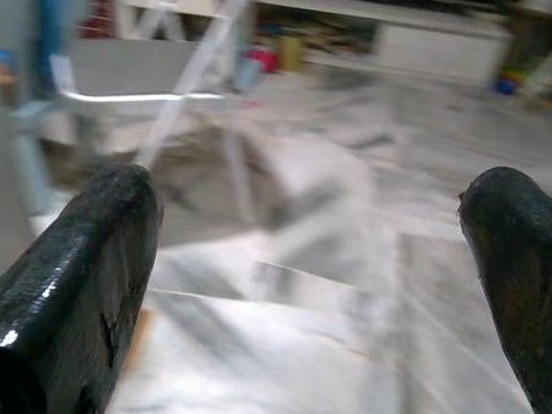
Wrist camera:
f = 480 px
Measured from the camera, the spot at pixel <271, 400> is 0.894m away.
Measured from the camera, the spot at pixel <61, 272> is 0.062m away.
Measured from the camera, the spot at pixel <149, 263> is 0.096m away.
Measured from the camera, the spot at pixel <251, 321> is 1.016m away.
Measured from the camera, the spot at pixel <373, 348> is 0.995m away.
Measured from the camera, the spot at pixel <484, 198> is 0.091m away.
